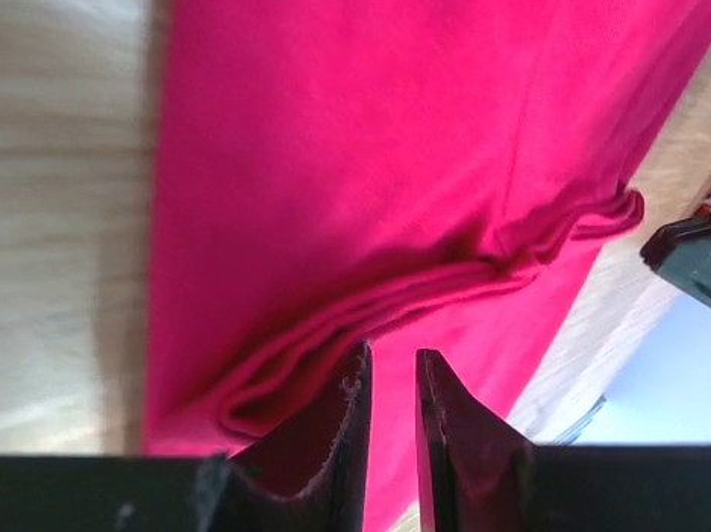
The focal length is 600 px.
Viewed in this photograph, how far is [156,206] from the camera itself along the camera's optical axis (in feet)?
0.362

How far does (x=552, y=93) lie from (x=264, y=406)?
0.368 feet

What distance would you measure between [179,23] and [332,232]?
0.060 m

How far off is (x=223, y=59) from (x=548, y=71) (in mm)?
90

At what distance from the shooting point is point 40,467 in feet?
0.114

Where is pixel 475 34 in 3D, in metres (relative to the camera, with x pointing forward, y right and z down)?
(0.124, 0.025, -0.049)

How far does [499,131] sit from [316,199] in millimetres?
53

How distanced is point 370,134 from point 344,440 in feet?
0.225

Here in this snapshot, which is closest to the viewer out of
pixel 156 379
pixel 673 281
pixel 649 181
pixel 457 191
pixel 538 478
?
pixel 538 478

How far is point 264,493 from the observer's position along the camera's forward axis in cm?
4.5

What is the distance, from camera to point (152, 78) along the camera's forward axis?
0.316 ft

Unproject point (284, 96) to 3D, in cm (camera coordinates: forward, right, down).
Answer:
(10.8, -1.2, -3.0)

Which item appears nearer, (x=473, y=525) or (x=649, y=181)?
(x=473, y=525)

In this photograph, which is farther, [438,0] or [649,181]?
[649,181]

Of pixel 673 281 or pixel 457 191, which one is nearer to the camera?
pixel 457 191

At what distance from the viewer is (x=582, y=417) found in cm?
78.5

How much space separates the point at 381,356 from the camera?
17.8cm

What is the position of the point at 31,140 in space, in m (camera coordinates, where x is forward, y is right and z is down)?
(0.090, -0.047, -0.018)

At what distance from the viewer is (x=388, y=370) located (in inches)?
7.39

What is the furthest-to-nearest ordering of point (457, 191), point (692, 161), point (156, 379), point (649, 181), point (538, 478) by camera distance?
point (692, 161), point (649, 181), point (457, 191), point (156, 379), point (538, 478)

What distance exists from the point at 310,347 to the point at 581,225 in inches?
4.71

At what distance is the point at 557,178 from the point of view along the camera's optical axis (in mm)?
192

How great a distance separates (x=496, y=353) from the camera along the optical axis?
25.5 cm
